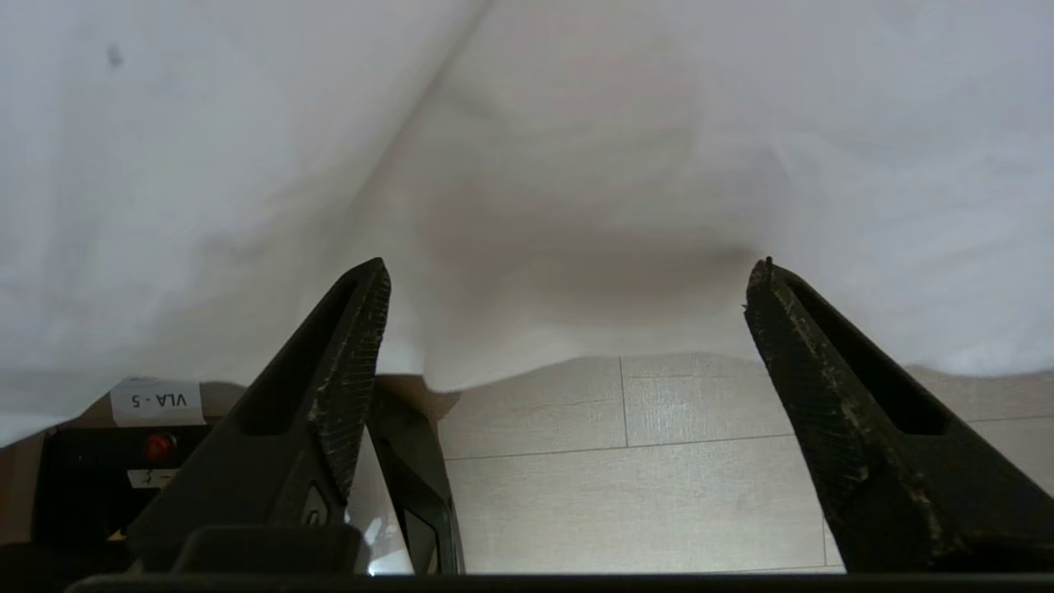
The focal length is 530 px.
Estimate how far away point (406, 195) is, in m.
0.151
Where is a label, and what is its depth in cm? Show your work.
Position in the image: (157, 400)
Edges: (110, 402), (201, 401)
Size in the image = sqrt((201 - 110)^2 + (402 - 401)^2) = 91 px
True size ≈ 10.6 cm
Depth = focal length * true size / size in the image = 530 * 10.6 / 91 = 61.7 cm
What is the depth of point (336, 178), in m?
0.143
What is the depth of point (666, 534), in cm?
82.1
